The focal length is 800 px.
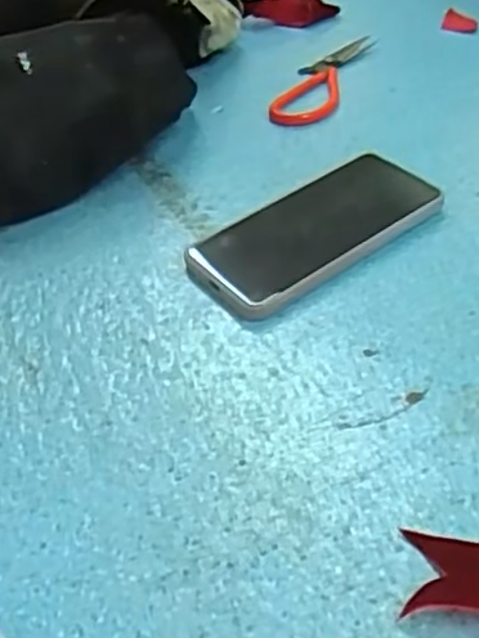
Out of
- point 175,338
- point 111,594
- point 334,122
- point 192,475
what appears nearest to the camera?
point 111,594

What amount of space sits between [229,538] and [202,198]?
261mm

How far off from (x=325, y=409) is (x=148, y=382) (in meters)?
0.096

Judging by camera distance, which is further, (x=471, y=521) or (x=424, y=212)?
(x=424, y=212)

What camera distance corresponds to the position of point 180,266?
50.1cm

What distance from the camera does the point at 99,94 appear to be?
1.728 feet

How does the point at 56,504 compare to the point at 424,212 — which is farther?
the point at 424,212

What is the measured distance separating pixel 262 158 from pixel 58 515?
0.983ft

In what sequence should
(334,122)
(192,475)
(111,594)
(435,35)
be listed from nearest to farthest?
(111,594) → (192,475) → (334,122) → (435,35)

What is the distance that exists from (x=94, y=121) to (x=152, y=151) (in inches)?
2.98

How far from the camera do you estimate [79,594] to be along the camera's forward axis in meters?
0.358

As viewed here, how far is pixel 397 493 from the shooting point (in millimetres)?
371

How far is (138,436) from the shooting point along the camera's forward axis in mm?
413

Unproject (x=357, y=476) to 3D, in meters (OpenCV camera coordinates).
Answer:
(0.056, 0.073, 0.380)

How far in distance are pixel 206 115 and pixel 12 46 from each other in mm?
159

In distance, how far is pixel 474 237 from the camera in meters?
0.497

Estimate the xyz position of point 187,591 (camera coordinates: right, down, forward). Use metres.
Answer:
(-0.021, 0.113, 0.352)

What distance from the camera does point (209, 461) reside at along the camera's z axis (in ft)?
1.301

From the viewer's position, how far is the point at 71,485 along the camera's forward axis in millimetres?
397

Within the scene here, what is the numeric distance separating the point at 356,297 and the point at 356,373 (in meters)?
0.059

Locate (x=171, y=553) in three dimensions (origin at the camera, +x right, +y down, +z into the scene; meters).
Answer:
(-0.028, 0.101, 0.365)

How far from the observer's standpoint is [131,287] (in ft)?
1.625

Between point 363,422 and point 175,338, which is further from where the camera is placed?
point 175,338
